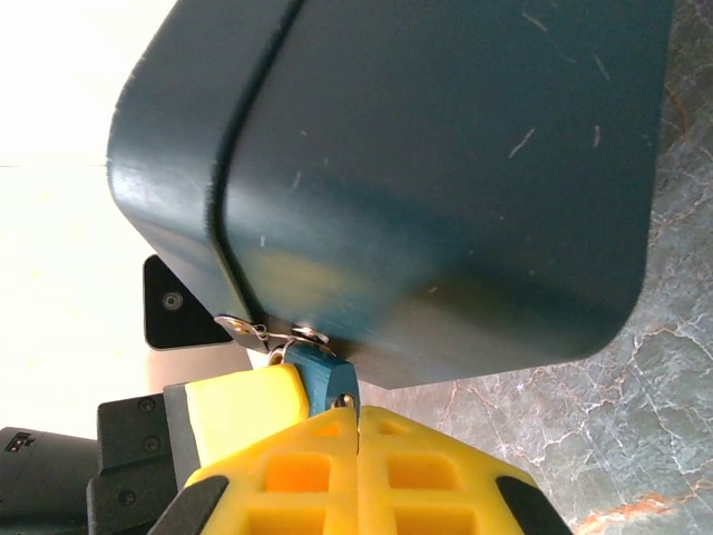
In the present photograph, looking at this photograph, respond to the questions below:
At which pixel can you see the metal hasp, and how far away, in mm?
(267, 331), 126 mm

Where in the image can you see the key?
(348, 399)

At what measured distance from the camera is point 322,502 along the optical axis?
58mm

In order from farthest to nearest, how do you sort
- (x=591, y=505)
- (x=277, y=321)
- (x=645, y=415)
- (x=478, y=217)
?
(x=591, y=505)
(x=645, y=415)
(x=277, y=321)
(x=478, y=217)

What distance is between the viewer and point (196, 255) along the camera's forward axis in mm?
70

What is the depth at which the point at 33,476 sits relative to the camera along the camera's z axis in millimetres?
195

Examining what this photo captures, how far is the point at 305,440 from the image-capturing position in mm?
75

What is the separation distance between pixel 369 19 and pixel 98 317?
791mm

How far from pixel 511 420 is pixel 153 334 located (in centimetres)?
16.5

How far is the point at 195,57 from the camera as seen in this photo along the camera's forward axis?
58mm

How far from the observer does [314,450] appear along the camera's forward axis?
0.072m

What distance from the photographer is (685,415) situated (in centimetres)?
12.2

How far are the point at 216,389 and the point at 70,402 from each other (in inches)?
27.50

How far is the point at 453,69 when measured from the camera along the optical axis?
57 millimetres

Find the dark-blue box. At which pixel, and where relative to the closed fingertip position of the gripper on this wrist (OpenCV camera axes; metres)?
[423,167], offset (0.007, -0.047, -0.039)

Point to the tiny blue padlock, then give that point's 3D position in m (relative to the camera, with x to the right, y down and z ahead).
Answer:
(324, 376), at (-0.009, 0.029, 0.114)

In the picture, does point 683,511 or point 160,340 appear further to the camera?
point 160,340

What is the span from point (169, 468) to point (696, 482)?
17.0 cm

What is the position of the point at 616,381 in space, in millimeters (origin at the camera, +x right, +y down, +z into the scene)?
(86, 39, 145)

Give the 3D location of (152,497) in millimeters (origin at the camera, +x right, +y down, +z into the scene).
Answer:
(-74, 83, 152)

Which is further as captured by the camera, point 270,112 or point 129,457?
point 129,457
